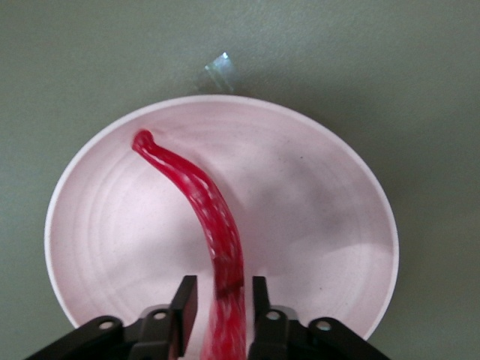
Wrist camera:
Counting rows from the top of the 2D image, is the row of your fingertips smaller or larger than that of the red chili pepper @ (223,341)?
Smaller
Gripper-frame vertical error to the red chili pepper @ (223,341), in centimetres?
3.3cm down
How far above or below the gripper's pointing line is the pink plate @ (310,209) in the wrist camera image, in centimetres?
4.5cm up
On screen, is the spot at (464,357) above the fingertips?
No
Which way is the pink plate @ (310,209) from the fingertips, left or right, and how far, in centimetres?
5.1cm to the right
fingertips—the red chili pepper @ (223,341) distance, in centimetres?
Roughly 3.4cm
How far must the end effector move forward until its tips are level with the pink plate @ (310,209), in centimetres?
Roughly 1.4cm
